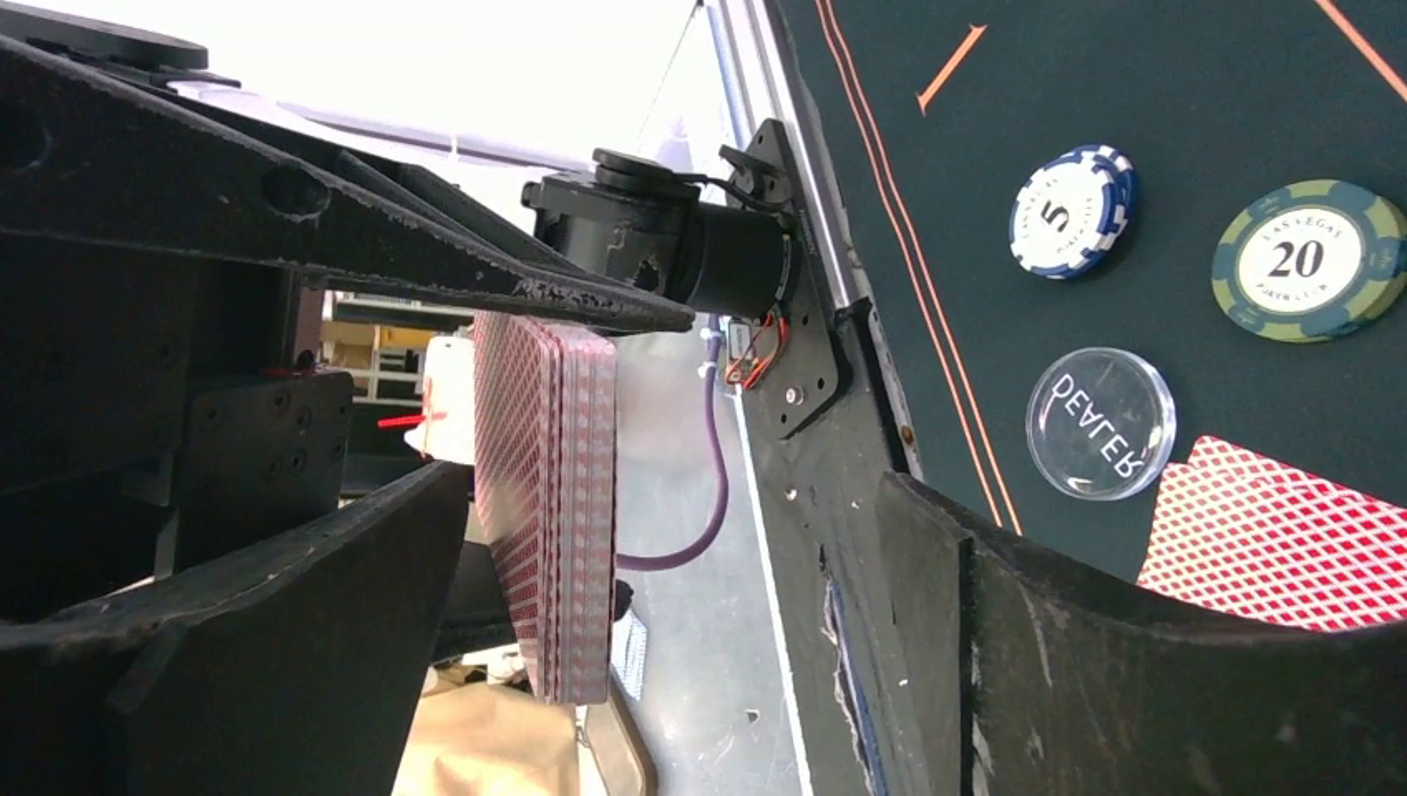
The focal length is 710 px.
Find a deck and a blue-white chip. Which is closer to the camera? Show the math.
Deck: at (548, 498), depth ≈ 10.9 cm
Blue-white chip: at (1074, 211), depth ≈ 23.4 cm
Comparison: 10.9 < 23.4
Closer to the camera: deck
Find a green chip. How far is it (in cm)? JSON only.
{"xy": [1308, 259], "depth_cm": 17.7}
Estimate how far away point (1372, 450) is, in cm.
16.8
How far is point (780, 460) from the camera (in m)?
0.417
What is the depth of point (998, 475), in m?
0.271
